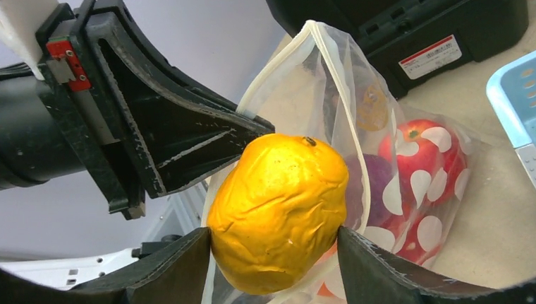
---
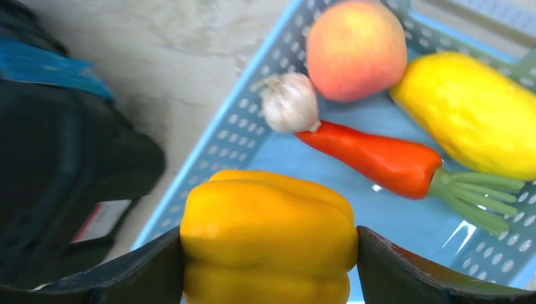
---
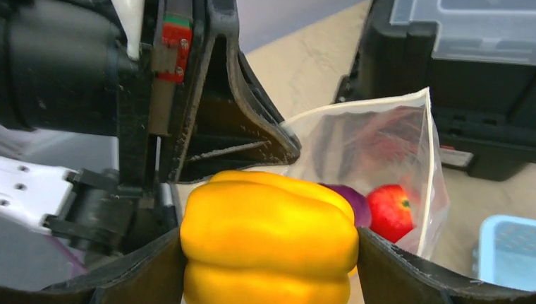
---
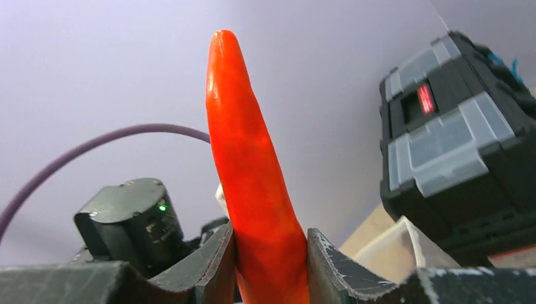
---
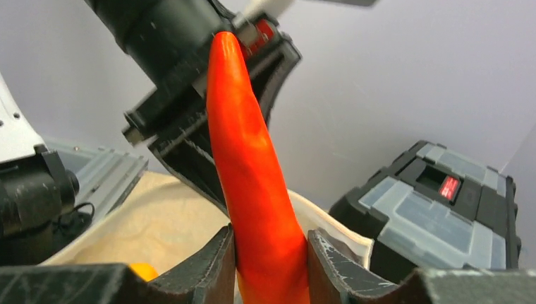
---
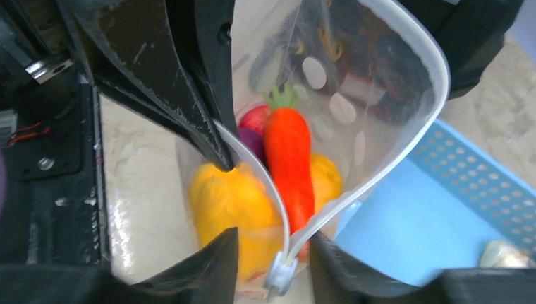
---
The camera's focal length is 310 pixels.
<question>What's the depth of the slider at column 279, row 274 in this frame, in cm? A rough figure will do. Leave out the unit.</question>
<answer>12</answer>
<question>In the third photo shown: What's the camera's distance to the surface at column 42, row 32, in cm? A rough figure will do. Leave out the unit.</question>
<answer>10</answer>
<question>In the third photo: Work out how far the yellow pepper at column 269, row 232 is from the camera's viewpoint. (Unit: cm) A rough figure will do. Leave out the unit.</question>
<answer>11</answer>
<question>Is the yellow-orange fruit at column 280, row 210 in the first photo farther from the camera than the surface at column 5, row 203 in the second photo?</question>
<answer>no</answer>
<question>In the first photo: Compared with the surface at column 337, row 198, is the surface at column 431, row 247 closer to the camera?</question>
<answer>no</answer>
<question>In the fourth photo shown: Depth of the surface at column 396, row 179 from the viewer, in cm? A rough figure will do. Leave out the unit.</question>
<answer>38</answer>
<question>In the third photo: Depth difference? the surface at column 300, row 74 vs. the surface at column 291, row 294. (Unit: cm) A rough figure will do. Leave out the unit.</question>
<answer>41</answer>
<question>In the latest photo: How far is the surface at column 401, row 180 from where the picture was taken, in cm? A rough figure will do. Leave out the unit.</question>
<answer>40</answer>
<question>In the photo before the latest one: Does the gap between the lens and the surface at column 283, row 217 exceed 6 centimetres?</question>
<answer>yes</answer>
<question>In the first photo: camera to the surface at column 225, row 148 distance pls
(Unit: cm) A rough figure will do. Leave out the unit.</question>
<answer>20</answer>
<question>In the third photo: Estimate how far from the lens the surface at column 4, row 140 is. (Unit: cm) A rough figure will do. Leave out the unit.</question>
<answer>57</answer>
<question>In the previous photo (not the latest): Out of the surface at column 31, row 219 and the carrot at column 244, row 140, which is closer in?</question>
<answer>carrot at column 244, row 140</answer>
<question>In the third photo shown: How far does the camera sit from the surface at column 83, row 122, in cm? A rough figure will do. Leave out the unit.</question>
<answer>12</answer>
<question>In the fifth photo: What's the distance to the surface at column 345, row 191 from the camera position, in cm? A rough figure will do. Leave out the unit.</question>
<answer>67</answer>
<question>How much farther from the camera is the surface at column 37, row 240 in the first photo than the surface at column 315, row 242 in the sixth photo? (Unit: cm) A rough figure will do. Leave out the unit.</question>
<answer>48</answer>
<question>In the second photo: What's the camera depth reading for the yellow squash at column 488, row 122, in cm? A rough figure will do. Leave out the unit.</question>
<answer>19</answer>
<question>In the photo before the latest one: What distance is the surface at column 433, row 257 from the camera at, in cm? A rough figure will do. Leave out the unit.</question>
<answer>26</answer>
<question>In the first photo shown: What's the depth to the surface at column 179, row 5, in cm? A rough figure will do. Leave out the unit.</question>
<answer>52</answer>
